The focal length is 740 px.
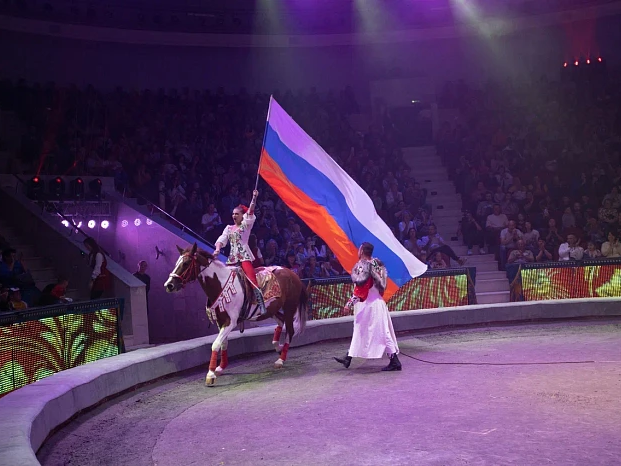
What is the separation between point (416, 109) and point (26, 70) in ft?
51.4

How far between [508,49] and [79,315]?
84.4ft

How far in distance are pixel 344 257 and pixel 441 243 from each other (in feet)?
31.4

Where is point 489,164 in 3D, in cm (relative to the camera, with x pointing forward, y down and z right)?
(2610, -241, 630)

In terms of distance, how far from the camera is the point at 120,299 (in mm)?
12332

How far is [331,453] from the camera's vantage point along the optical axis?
7014 millimetres

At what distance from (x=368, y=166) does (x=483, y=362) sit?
1432 centimetres

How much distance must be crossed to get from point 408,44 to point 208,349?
23.4 meters

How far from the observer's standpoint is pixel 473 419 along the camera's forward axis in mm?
8071

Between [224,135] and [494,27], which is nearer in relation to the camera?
[224,135]

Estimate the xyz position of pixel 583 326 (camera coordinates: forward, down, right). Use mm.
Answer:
(15551, 1957, 5715)

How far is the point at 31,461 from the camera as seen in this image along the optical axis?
580cm

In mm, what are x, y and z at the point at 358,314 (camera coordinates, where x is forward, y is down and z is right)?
(11765, 1294, 762)

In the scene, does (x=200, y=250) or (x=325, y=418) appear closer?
(x=325, y=418)

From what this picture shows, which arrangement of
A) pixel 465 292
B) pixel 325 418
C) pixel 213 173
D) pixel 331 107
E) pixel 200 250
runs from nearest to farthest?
pixel 325 418 → pixel 200 250 → pixel 465 292 → pixel 213 173 → pixel 331 107

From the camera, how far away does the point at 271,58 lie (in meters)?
32.0

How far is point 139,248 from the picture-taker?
798 inches

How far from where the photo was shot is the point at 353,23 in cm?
3183

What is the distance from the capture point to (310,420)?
8407mm

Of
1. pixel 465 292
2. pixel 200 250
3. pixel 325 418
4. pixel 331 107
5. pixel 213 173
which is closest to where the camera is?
pixel 325 418

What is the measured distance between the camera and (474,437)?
7.31 meters

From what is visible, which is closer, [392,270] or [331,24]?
[392,270]

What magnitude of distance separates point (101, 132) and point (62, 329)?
14.8 meters
